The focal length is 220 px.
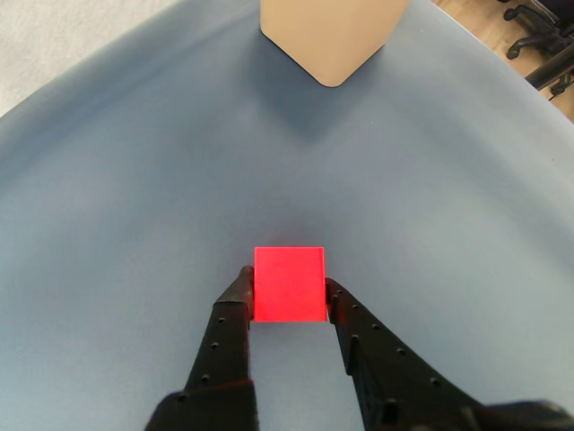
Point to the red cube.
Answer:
(289,285)

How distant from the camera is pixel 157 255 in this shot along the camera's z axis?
149 mm

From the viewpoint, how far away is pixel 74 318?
0.448 ft

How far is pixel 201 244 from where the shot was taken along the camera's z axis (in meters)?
0.154

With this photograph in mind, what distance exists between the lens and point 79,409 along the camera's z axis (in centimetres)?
13.1

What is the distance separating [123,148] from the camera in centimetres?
15.6

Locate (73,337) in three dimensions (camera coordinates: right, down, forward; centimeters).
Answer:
(-12.9, 7.5, 13.5)

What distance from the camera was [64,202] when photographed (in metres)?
0.145

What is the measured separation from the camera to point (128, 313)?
14.2cm

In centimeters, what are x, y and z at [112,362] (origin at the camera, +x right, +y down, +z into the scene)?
(-10.5, 9.2, 13.7)

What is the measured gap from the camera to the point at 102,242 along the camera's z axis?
0.145m
